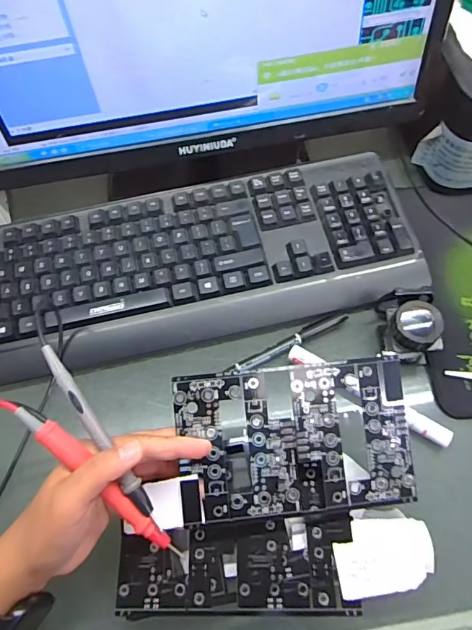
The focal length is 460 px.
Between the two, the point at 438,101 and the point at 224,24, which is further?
the point at 438,101

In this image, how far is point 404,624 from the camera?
0.335 m

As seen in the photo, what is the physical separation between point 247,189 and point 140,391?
0.730 ft

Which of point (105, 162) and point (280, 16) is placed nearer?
point (280, 16)

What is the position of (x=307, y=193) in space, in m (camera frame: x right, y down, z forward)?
(0.071, -0.121, 0.460)

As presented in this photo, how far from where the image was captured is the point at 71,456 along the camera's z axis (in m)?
0.296

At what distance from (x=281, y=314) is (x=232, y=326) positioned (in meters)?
0.047

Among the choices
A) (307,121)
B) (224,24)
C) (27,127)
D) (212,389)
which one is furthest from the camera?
(307,121)

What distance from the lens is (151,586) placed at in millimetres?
328

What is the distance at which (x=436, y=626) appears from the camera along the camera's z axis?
0.333m

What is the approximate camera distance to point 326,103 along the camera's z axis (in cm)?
43.5

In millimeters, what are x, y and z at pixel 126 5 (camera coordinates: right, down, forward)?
(-83, -235, 342)

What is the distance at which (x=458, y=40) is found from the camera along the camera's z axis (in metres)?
0.418

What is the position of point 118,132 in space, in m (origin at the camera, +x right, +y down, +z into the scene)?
(-0.110, -0.171, 0.427)

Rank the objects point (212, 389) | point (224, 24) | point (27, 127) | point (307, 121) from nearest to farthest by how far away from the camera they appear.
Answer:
point (212, 389) → point (224, 24) → point (27, 127) → point (307, 121)

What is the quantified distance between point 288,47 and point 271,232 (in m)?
0.159

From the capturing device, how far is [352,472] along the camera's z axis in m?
0.355

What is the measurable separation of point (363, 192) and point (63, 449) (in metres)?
0.354

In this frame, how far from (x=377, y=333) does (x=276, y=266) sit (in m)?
0.112

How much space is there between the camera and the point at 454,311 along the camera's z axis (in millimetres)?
440

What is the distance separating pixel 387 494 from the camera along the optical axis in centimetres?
33.6

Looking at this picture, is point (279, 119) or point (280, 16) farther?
point (279, 119)

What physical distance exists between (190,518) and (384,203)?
13.41 inches
